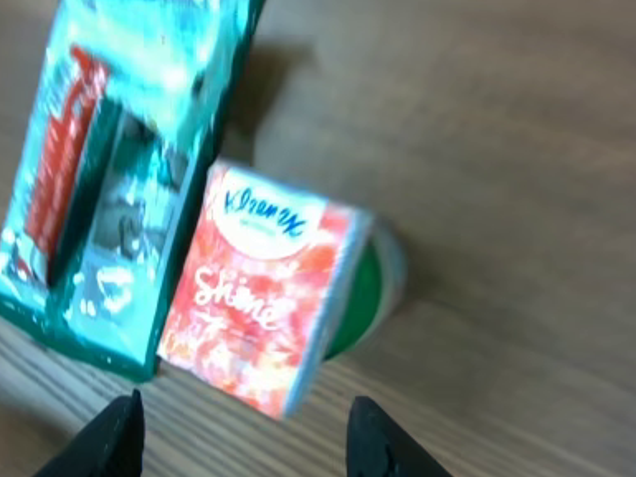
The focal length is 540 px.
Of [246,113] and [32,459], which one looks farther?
[32,459]

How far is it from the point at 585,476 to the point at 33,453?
32.9 centimetres

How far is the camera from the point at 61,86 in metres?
0.27

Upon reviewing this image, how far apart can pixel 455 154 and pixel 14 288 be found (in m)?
0.29

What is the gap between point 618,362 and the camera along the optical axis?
0.815 ft

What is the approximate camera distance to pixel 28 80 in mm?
345

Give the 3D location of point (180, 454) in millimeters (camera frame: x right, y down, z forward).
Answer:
(-82, 129, 314)

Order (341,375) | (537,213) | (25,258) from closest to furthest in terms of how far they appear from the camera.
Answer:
(537,213)
(341,375)
(25,258)

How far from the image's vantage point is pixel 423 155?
270 mm

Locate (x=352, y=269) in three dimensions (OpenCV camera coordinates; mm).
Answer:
(11, 10, 180)

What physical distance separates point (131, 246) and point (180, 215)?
0.123ft

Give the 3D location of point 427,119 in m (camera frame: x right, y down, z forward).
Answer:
(0.052, -0.058, 0.269)

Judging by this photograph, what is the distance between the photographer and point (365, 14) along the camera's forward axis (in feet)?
0.91

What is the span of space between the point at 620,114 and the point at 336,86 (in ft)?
0.42

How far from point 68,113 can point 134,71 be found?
0.04m

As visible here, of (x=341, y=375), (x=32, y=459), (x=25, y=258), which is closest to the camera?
(x=341, y=375)

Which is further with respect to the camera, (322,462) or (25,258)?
(25,258)

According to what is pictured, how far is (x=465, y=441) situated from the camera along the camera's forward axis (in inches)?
10.52

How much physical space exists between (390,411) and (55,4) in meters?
0.33

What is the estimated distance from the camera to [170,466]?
316 millimetres

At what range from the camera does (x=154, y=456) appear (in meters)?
0.32

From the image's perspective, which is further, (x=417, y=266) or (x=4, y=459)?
(x=4, y=459)

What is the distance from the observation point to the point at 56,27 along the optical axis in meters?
0.32
